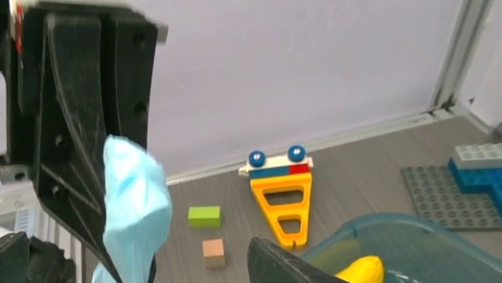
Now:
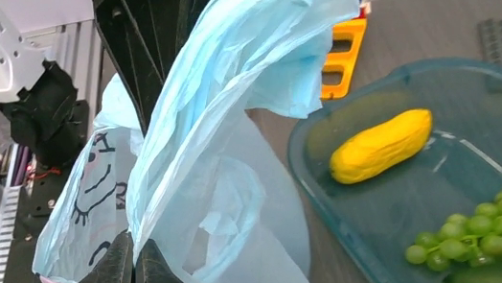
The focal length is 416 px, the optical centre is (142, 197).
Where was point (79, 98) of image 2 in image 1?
[65, 257]
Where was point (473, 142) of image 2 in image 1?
[421, 280]
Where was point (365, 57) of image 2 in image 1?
[316, 204]
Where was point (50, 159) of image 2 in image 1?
out of view
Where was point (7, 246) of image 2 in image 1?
out of view
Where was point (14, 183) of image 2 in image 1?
out of view
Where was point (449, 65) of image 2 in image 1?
[387, 219]
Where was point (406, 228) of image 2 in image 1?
out of view
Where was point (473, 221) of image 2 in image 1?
out of view
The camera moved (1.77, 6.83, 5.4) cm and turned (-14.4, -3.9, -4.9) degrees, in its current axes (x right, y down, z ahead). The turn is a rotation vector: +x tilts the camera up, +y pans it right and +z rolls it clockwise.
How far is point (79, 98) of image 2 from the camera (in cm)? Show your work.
Same point in image 1: (65, 257)
Lens distortion: small
Corrected for the turn = (65, 257) rotated by (14.4, 3.9, 4.9) degrees = (94, 146)
Parallax in y = 146 - 98 = 48 px
Pixels from centre = 146 - 197 = -51 px
Depth = (focal length * move down - pixels from centre * move ahead) / parallax = (416 * 6.83 - (-51) * 5.4) / 48 = (2841.28 - (-275.4)) / 48 = 3116.68 / 48 = 64.9 cm
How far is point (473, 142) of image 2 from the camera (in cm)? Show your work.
Same point in image 1: (421, 280)
Lens distortion: too large to triangulate
Depth by eye: about 46.6 cm
